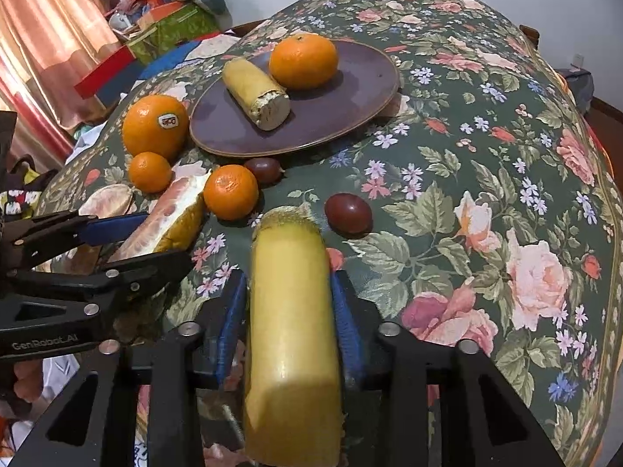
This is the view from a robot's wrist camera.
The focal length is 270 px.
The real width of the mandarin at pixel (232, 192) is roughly 34 millimetres.
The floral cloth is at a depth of 120 millimetres.
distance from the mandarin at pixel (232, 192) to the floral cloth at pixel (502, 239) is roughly 162 millimetres
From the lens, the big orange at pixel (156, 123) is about 199 millimetres away.
